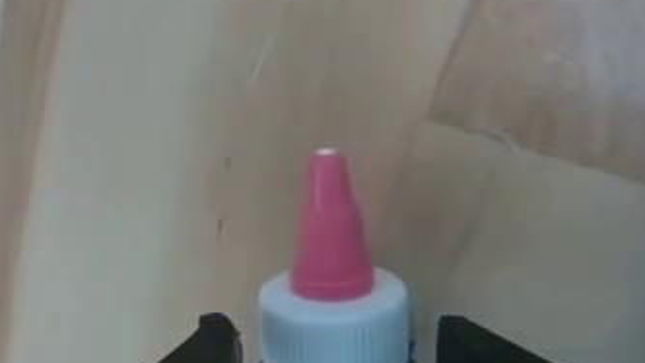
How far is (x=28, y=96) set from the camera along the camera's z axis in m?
0.129

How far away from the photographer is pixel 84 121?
130 millimetres

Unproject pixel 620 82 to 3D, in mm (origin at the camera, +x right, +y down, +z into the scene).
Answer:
(53, -17, 118)

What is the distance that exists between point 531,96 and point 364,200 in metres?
0.037

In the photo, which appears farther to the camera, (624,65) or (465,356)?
(624,65)

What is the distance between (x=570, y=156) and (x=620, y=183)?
1.1cm

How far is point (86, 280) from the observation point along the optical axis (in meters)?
0.139

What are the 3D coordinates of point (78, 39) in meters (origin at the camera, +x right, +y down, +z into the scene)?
(-0.049, -0.028, 0.125)

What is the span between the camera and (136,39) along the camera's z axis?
124 millimetres

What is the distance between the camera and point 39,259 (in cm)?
13.9

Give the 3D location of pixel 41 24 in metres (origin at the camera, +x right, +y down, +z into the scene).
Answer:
(-0.056, -0.031, 0.125)

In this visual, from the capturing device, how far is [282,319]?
10.0 cm

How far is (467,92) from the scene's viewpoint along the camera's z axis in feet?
0.397

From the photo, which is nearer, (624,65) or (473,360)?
(473,360)

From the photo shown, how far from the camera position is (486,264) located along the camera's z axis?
0.129m

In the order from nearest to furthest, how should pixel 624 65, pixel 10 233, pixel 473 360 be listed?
1. pixel 473 360
2. pixel 624 65
3. pixel 10 233

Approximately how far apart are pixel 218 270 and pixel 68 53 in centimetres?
5.4

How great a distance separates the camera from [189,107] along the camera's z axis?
0.127m

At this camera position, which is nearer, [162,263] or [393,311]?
[393,311]

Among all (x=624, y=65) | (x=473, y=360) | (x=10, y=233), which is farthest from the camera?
(x=10, y=233)

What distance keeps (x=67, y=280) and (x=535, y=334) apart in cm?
10.4
